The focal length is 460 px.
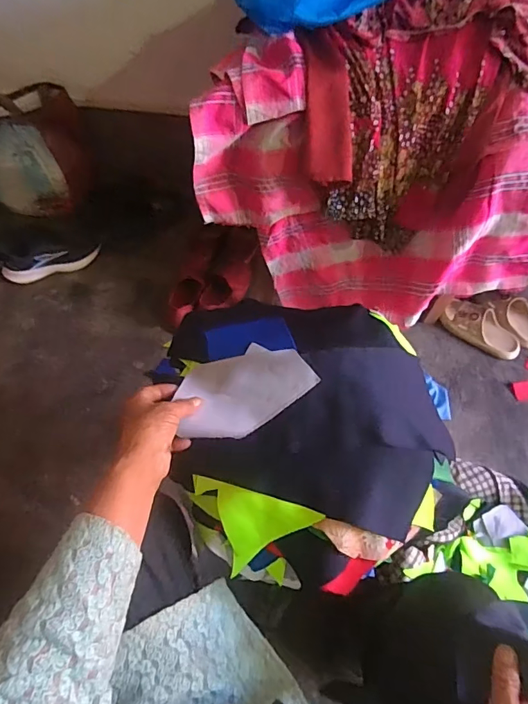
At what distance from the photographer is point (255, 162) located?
77.6cm

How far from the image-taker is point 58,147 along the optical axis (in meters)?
1.161

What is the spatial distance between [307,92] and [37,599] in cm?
72.5

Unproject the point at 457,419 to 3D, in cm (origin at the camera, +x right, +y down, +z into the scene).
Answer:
(45.3, 15.8, 107.1)

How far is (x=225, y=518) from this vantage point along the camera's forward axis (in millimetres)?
498

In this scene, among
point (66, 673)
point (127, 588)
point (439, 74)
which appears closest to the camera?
point (66, 673)

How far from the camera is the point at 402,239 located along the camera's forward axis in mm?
884

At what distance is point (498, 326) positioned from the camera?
46.80 inches

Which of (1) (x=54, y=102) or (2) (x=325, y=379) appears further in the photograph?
(1) (x=54, y=102)

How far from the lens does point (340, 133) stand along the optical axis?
28.12 inches

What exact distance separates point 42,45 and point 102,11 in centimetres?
15.9

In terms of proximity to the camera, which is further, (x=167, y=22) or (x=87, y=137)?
(x=87, y=137)

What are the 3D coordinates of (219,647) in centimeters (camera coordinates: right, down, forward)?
(-4.7, 31.2, 48.1)

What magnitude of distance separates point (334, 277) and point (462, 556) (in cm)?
59.1

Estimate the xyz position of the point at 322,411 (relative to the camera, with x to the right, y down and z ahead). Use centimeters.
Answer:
(6.6, 6.7, 51.6)

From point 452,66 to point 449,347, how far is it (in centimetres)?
64.7

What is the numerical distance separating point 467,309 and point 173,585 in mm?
990

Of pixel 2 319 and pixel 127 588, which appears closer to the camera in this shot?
pixel 127 588

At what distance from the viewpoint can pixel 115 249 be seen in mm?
1222

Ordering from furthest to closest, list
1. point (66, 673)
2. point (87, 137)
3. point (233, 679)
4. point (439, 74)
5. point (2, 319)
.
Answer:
point (87, 137), point (2, 319), point (439, 74), point (233, 679), point (66, 673)

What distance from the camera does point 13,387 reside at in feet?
3.277

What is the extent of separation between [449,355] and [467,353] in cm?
5.1

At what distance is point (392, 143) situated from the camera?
74.8cm
